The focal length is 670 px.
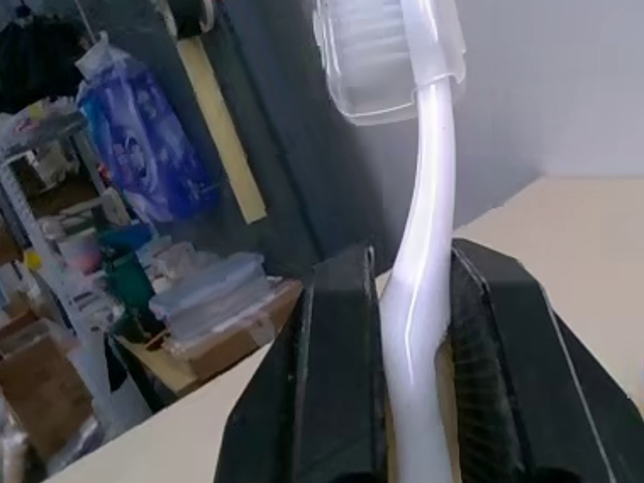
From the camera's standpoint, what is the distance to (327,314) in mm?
74

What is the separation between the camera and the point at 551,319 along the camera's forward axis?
70 mm

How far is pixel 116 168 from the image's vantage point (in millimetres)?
1444

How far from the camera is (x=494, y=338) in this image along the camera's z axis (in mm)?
68

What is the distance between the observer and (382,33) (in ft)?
0.38

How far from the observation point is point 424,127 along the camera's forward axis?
0.350 feet

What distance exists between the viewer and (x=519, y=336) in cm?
6.7

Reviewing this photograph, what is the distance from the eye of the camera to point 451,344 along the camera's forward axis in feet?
0.27

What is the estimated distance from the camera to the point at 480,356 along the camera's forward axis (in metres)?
0.07
